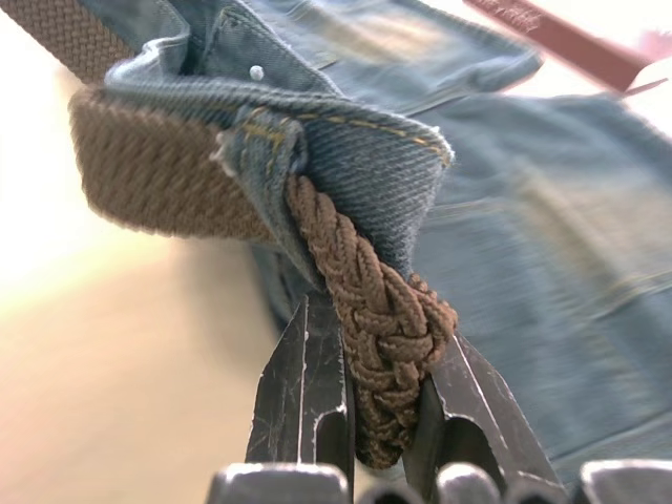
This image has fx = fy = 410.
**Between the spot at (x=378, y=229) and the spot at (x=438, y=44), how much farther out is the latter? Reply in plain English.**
The spot at (x=438, y=44) is farther from the camera than the spot at (x=378, y=229) by 315 mm.

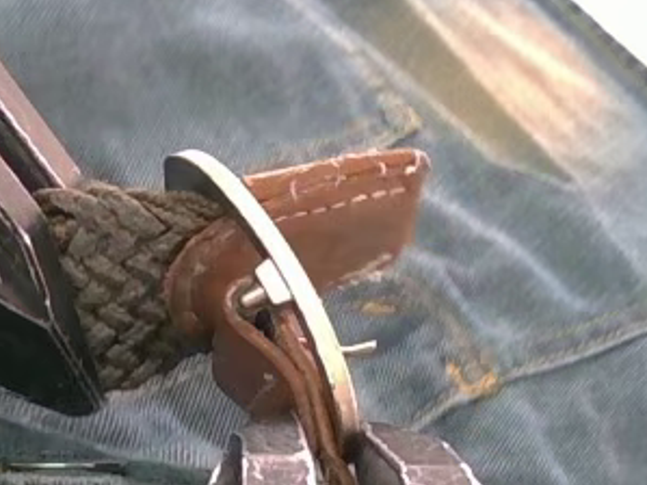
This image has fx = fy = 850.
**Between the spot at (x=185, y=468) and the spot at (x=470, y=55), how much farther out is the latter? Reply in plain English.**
The spot at (x=470, y=55) is farther from the camera than the spot at (x=185, y=468) by 200 mm.

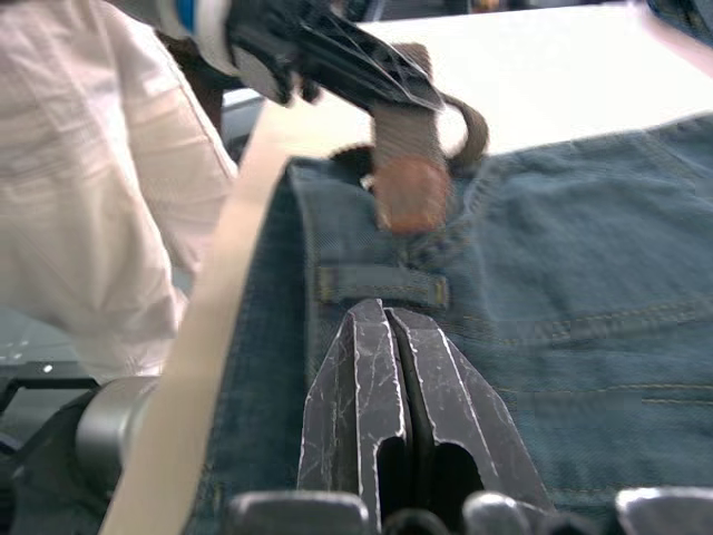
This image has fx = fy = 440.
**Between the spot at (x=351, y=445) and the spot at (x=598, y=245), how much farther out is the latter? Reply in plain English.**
The spot at (x=598, y=245) is farther from the camera than the spot at (x=351, y=445) by 166 mm.

